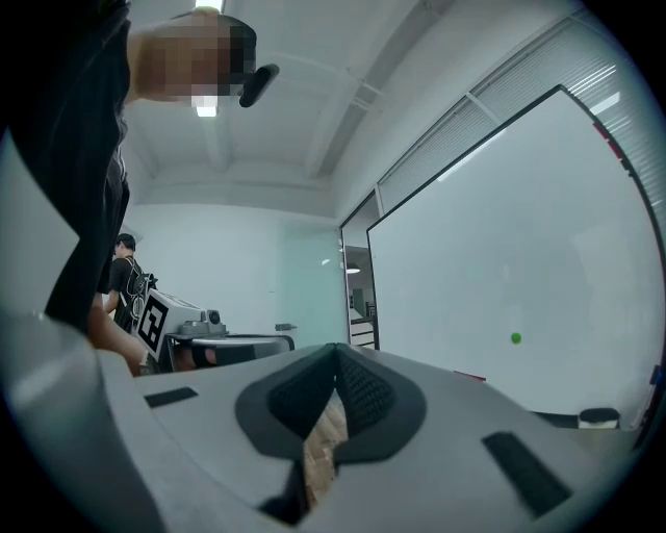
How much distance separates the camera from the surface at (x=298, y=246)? about 77.9 inches
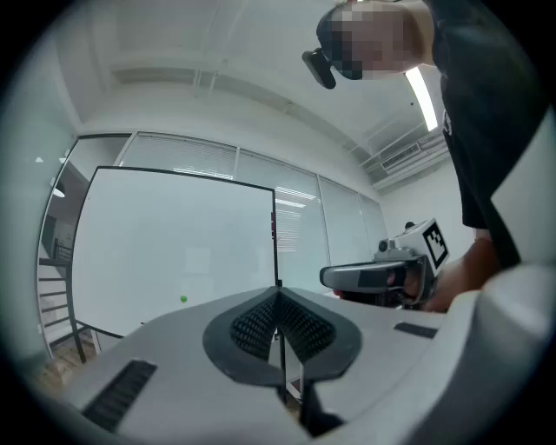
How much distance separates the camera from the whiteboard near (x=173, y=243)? about 20.6 inches
